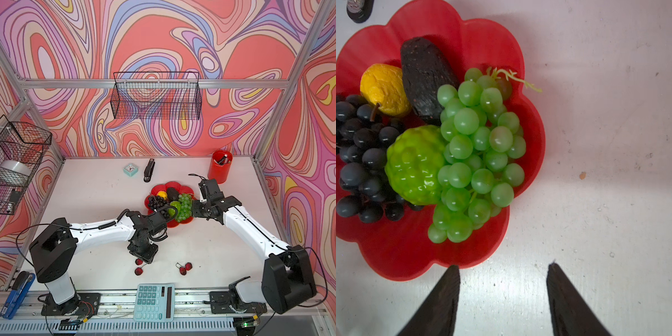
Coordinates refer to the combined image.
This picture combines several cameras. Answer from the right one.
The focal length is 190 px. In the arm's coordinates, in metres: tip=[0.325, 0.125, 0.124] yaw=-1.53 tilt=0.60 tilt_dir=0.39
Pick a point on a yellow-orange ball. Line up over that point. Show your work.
Yellow-orange ball: pixel (384, 87)
Spot straight below the gripper: (526, 226)
Gap right in the image ≈ -0.133 m
Gap up in the image ≈ 0.135 m
Image right, in the arm's axes = (cos(yaw), sin(yaw)) = (cos(-1.53), sin(-1.53)) = (0.041, -0.999)
Image up, in the arm's axes = (-sin(yaw), cos(yaw)) = (0.999, 0.041)
Move = gap right · image right + gap up · image up = -0.133 · (0.041, -0.999) + 0.135 · (0.999, 0.041) = (0.129, 0.138) m
Goal = tip + move = (0.325, 0.125) + (0.129, 0.138) = (0.454, 0.263) m
Distance to move = √(0.129² + 0.138²) = 0.189 m
Lined up already (within 0.02 m)? 0.189 ≥ 0.02, so no
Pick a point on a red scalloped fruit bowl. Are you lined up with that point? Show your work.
Red scalloped fruit bowl: pixel (408, 262)
Spot straight below the gripper: (526, 226)
Gap right in the image ≈ -0.111 m
Gap up in the image ≈ -0.027 m
Image right, in the arm's axes = (cos(yaw), sin(yaw)) = (cos(-1.53), sin(-1.53)) = (0.041, -0.999)
Image up, in the arm's axes = (-sin(yaw), cos(yaw)) = (0.999, 0.041)
Move = gap right · image right + gap up · image up = -0.111 · (0.041, -0.999) + (-0.027) · (0.999, 0.041) = (-0.032, 0.110) m
Goal = tip + move = (0.325, 0.125) + (-0.032, 0.110) = (0.293, 0.235) m
Distance to move = √((-0.032)² + 0.110²) = 0.115 m
Lined up (within 0.02 m)? 0.115 ≥ 0.02, so no
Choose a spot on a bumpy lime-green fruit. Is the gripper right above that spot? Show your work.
Bumpy lime-green fruit: pixel (417, 166)
Spot straight below the gripper: (526, 226)
Gap right in the image ≈ -0.081 m
Gap up in the image ≈ 0.057 m
Image right, in the arm's axes = (cos(yaw), sin(yaw)) = (cos(-1.53), sin(-1.53)) = (0.041, -0.999)
Image up, in the arm's axes = (-sin(yaw), cos(yaw)) = (0.999, 0.041)
Move = gap right · image right + gap up · image up = -0.081 · (0.041, -0.999) + 0.057 · (0.999, 0.041) = (0.054, 0.083) m
Goal = tip + move = (0.325, 0.125) + (0.054, 0.083) = (0.379, 0.208) m
Distance to move = √(0.054² + 0.083²) = 0.099 m
Lined up (within 0.02 m)? 0.099 ≥ 0.02, so no
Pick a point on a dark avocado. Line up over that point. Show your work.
Dark avocado: pixel (425, 76)
Spot straight below the gripper: (526, 226)
Gap right in the image ≈ -0.084 m
Gap up in the image ≈ 0.138 m
Image right, in the arm's axes = (cos(yaw), sin(yaw)) = (cos(-1.53), sin(-1.53)) = (0.041, -0.999)
Image up, in the arm's axes = (-sin(yaw), cos(yaw)) = (0.999, 0.041)
Move = gap right · image right + gap up · image up = -0.084 · (0.041, -0.999) + 0.138 · (0.999, 0.041) = (0.134, 0.090) m
Goal = tip + move = (0.325, 0.125) + (0.134, 0.090) = (0.459, 0.215) m
Distance to move = √(0.134² + 0.090²) = 0.161 m
Lined up already (within 0.02 m)? 0.161 ≥ 0.02, so no
